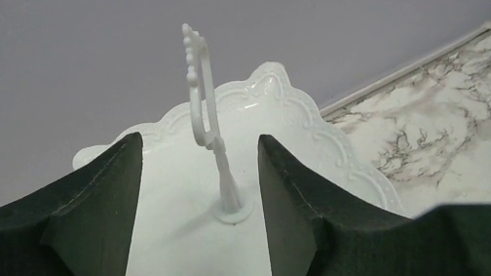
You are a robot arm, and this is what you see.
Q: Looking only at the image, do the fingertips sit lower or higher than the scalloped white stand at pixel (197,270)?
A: Higher.
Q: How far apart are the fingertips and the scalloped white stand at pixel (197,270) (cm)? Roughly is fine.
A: 8 cm.
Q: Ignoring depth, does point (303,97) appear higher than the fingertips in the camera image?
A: Yes.
